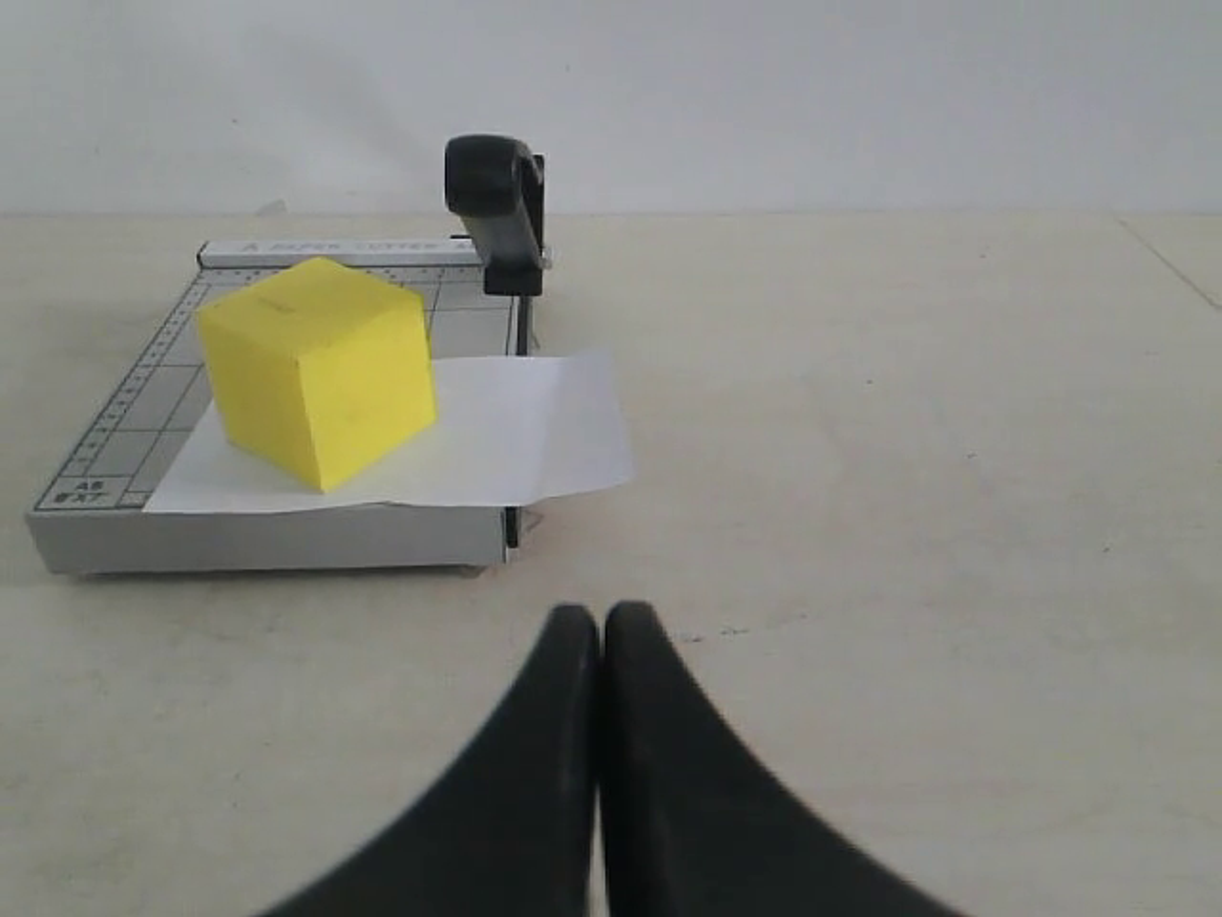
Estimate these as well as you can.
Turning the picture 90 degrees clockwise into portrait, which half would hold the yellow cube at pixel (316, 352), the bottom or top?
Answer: top
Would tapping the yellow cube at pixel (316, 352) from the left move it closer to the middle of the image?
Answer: yes
